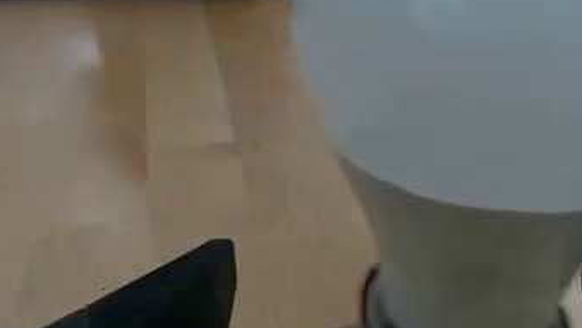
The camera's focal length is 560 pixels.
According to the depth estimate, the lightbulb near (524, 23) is 55 millimetres from the camera.
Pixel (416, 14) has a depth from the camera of 60 millimetres.
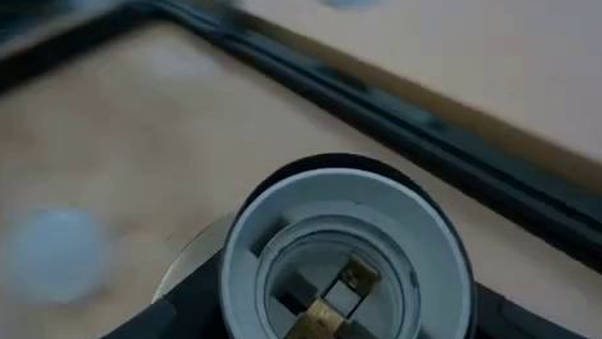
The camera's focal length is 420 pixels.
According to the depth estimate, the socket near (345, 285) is 77 millimetres from the camera.
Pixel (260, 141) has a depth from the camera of 361 millimetres.
